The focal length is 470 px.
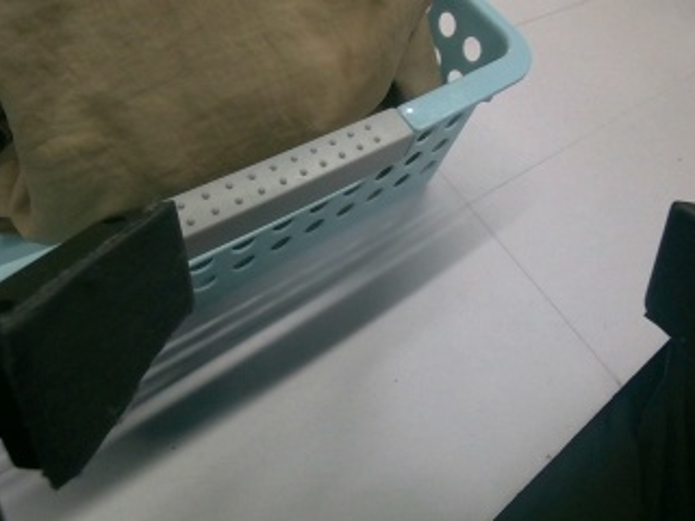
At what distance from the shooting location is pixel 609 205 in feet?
0.79

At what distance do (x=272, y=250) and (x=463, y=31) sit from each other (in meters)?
0.11

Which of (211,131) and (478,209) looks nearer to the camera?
(211,131)

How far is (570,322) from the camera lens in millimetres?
204

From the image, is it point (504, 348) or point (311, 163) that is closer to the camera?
point (311, 163)

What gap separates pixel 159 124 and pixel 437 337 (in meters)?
0.13

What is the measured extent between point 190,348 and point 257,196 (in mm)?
85

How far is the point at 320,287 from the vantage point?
0.19 m

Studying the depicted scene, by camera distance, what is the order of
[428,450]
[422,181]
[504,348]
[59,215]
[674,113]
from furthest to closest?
[674,113] → [422,181] → [504,348] → [428,450] → [59,215]

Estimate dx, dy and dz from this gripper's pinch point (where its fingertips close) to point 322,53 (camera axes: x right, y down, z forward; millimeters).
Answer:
(-20, -55, 30)

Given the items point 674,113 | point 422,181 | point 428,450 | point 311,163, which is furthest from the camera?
point 674,113

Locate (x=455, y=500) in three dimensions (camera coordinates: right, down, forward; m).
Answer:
(0.038, 0.085, 0.163)

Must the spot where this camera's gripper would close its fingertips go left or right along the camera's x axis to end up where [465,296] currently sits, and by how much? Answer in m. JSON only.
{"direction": "right", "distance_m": 0.038}

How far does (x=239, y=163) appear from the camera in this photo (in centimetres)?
14.3

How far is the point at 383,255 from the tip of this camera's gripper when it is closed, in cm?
9.8

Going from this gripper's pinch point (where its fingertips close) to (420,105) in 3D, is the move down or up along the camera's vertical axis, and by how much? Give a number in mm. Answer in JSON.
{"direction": "up", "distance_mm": 41}

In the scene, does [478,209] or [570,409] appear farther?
[478,209]

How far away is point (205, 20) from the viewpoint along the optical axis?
12.6 cm

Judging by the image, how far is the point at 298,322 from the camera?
185 millimetres

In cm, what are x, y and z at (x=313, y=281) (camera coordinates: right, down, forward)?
(-1.3, 0.8, 19.4)

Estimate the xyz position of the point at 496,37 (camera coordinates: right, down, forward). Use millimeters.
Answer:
(53, -80, 164)

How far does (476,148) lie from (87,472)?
21.4 centimetres

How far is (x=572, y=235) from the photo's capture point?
0.743ft

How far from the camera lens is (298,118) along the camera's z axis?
140mm

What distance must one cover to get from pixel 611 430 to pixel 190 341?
173 mm

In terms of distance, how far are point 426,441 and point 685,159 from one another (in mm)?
238

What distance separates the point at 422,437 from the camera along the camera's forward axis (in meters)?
0.17
